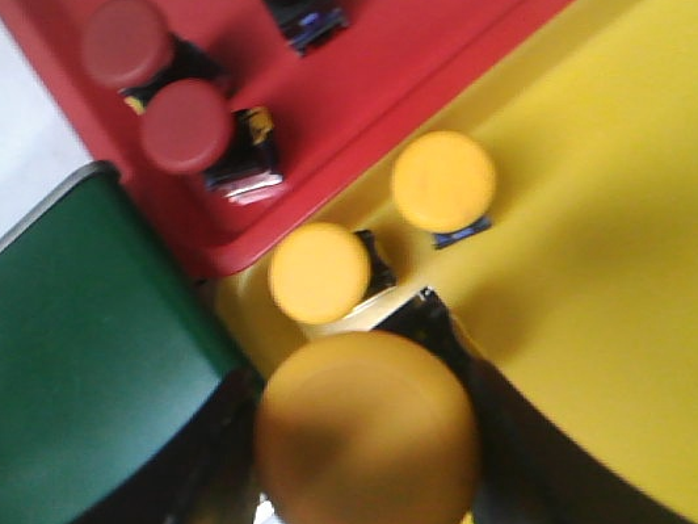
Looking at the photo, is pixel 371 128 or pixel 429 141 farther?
pixel 371 128

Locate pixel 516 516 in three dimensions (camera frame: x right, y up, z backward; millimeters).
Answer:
(21, -32, -82)

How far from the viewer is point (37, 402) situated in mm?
264

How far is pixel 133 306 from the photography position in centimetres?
25.8

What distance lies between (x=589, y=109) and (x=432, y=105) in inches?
3.02

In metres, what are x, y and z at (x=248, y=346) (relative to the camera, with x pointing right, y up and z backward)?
(-0.043, -0.036, -0.281)

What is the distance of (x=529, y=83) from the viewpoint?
0.302m

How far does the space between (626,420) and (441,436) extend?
0.727ft

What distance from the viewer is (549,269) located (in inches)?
11.60

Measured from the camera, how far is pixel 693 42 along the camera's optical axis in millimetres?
290

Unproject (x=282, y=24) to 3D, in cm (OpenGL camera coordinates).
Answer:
(-3.0, 10.7, -28.8)

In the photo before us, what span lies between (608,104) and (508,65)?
4.9 cm

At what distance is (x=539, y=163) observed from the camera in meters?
0.300

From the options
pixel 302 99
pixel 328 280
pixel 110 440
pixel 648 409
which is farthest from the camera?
pixel 302 99

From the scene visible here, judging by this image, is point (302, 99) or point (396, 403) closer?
point (396, 403)

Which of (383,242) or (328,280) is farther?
(383,242)

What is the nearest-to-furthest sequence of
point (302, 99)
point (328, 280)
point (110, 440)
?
point (328, 280), point (110, 440), point (302, 99)

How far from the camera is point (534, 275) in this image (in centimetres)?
29.6

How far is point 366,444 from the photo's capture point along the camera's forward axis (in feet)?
0.314

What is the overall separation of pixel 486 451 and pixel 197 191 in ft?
0.849

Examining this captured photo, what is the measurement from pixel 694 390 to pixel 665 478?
0.040 meters

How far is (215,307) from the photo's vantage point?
0.955 feet

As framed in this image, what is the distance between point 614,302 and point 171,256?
0.195 m
